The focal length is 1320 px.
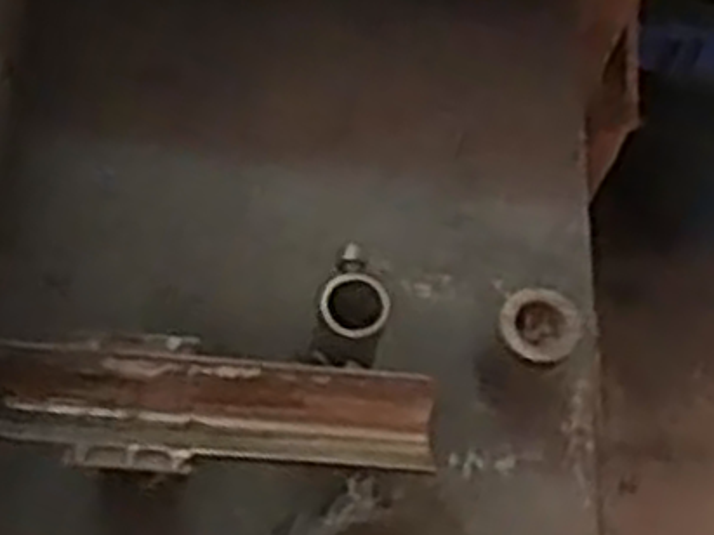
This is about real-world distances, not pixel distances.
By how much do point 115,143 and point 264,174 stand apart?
7.0cm

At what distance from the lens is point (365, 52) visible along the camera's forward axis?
63.7 centimetres

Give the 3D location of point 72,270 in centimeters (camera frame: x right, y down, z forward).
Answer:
(-12.1, 0.1, 55.4)

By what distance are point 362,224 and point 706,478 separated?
0.885 meters

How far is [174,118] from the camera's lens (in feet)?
1.996

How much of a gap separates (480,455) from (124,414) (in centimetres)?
15.5

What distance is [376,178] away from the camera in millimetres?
595

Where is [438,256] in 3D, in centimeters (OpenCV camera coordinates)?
(3.4, -0.4, 58.3)

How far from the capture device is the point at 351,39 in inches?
25.15

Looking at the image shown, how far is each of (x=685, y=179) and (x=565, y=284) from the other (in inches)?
37.69

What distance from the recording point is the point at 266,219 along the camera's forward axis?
1.903 ft

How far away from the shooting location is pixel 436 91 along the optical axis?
0.625m

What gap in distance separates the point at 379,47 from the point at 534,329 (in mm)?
172

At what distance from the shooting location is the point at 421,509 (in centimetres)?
52.2

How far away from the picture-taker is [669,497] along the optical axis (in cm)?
135.5

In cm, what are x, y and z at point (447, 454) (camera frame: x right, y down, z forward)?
(3.7, 7.7, 54.8)

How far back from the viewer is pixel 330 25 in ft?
2.098
